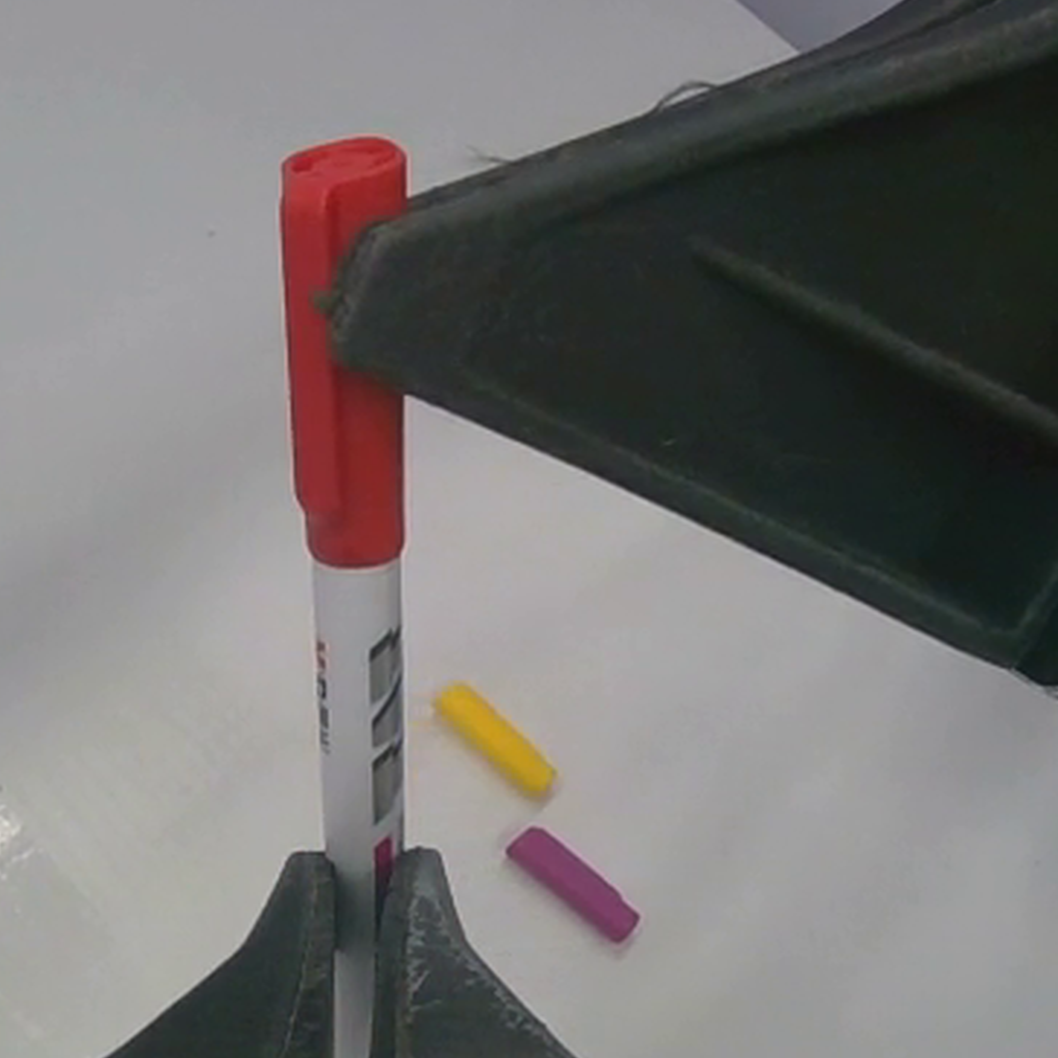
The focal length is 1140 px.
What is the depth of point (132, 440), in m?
0.355
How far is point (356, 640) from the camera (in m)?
0.126
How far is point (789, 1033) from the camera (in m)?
0.323
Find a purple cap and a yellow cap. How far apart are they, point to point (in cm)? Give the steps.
Purple cap: pixel (539, 850), depth ~ 31.9 cm
Yellow cap: pixel (460, 704), depth ~ 33.4 cm
Gap in the image plane ~ 4.6 cm
Depth gap = 33.4 - 31.9 = 1.5 cm
Distance = sqrt(gap in the image plane**2 + depth gap**2) = sqrt(4.6**2 + 1.5**2) = 4.8 cm
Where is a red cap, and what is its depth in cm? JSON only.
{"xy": [344, 187], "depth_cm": 10.3}
